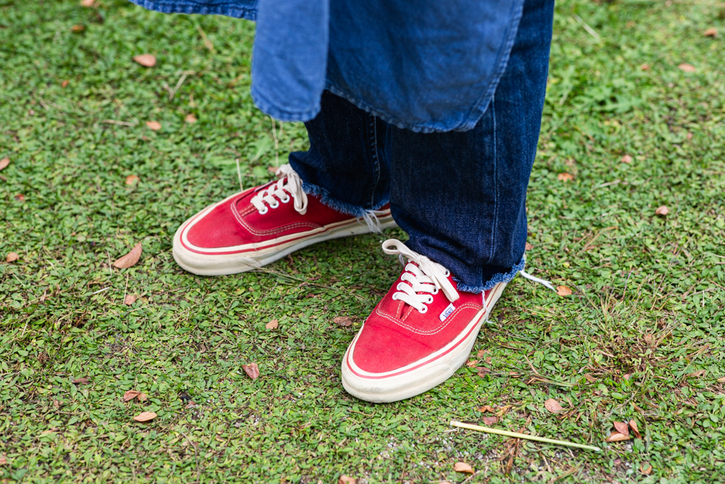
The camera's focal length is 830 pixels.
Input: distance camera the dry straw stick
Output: That's 81.7cm.
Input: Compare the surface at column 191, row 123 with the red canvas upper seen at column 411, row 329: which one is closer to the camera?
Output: It looks like the red canvas upper seen at column 411, row 329 is nearer.
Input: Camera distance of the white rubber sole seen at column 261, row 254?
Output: The white rubber sole seen at column 261, row 254 sits about 96.6cm away.
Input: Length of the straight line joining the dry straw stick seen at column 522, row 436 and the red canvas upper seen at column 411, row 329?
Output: I get 15.2cm.
